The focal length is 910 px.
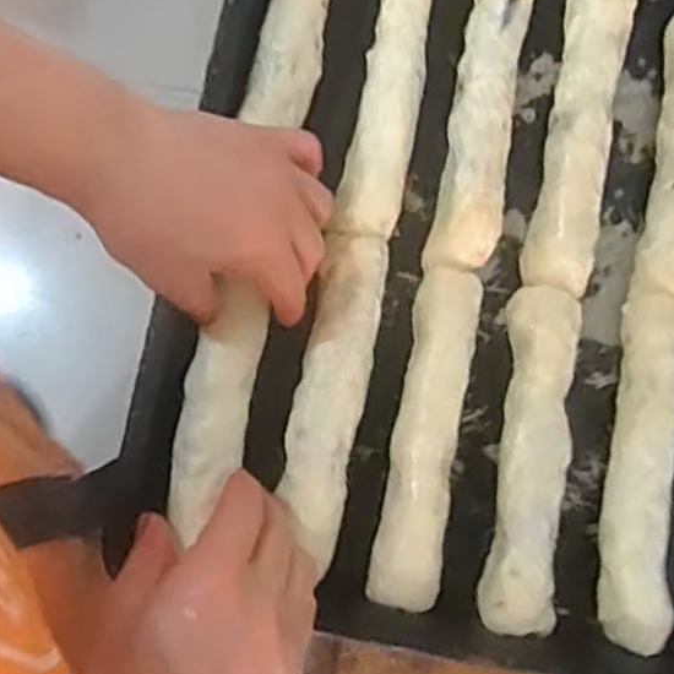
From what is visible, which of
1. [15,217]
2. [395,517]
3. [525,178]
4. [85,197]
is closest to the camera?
[85,197]

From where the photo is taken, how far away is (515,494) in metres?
0.477

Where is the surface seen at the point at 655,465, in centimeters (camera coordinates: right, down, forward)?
(16.8, 6.7, 48.1)

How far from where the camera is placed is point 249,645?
36.9cm

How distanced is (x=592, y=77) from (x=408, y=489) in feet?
0.802

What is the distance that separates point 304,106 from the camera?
0.485 m

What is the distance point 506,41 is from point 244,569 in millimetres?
312

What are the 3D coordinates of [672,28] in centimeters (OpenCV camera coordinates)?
(19.7, -18.1, 51.8)

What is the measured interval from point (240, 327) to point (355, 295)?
6.2 centimetres

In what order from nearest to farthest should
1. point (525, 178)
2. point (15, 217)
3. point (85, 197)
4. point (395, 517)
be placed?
point (85, 197)
point (395, 517)
point (525, 178)
point (15, 217)

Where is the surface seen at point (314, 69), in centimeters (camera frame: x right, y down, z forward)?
(-1.2, -14.6, 48.5)

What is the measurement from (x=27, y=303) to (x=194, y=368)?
92.8cm

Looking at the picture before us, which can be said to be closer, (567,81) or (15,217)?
(567,81)

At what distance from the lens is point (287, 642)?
383mm

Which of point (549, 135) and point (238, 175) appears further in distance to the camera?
point (549, 135)

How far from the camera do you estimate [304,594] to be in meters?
0.413

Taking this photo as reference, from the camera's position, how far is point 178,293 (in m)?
0.428

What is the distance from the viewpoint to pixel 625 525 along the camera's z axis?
0.479 m

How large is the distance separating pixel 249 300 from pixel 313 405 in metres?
0.063

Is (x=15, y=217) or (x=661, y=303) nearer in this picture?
(x=661, y=303)

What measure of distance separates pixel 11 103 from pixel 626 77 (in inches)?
13.94

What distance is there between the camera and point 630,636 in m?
0.475

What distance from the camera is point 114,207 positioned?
371mm
